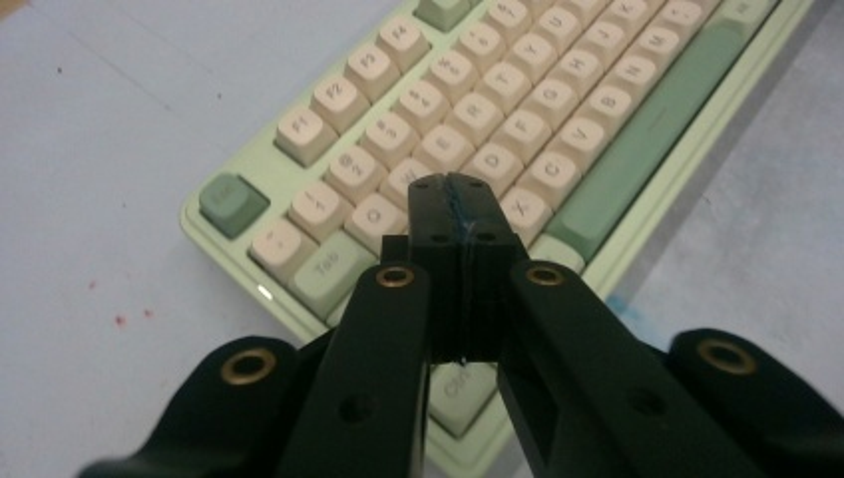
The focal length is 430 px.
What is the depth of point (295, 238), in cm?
14.6
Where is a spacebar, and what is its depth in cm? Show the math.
Location: (590, 214)
Opposite edges: (641, 106), (680, 134)
Size in pixels = √((680 − 641)² + (134 − 106)²) = 48 px
Physical size ≈ 1.7 cm
Depth = focal length × physical size ÷ size in pixels = 430 × 1.7 ÷ 48 = 15.2 cm
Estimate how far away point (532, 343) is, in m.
0.071
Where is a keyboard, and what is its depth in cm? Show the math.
Location: (566, 98)
Opposite edges: (190, 196), (733, 113)
Size in pixels = √((733 − 190)² + (196 − 113)²) = 549 px
Physical size ≈ 21.0 cm
Depth = focal length × physical size ÷ size in pixels = 430 × 21.0 ÷ 549 = 16.4 cm
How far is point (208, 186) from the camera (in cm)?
15.1
